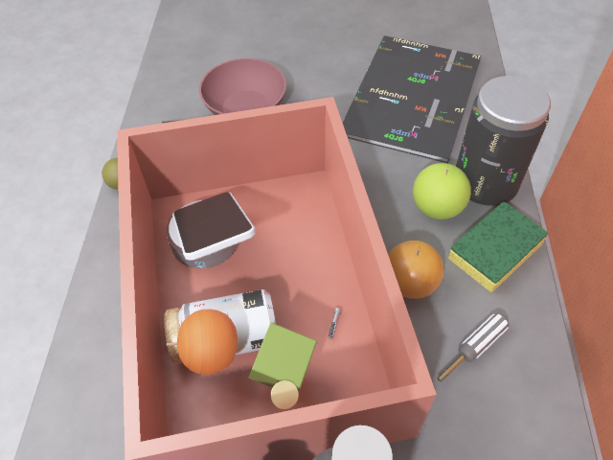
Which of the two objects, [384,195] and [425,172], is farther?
[384,195]

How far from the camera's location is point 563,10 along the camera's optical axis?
202.8cm

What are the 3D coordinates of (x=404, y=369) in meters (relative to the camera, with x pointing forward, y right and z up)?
(0.540, 0.090, -0.128)

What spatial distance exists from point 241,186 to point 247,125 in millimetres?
107

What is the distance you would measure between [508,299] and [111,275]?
47.3cm

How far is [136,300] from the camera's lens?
562mm

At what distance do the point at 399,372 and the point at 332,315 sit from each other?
130 mm

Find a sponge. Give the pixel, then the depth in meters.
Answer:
(497, 245), 0.696 meters

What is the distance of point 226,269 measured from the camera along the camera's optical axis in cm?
71.0

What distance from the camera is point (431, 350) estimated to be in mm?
648

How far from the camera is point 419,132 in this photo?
831 millimetres

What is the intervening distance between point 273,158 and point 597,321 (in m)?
0.819

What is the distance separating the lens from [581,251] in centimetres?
127.7

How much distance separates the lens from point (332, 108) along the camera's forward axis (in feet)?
2.305

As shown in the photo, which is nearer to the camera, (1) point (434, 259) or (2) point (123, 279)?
(2) point (123, 279)

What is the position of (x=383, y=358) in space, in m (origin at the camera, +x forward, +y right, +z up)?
(0.628, 0.083, -0.138)

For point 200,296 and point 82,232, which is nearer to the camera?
point 200,296

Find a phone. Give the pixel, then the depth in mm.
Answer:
(212, 225), 628 mm

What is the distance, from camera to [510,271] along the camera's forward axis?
2.260 feet
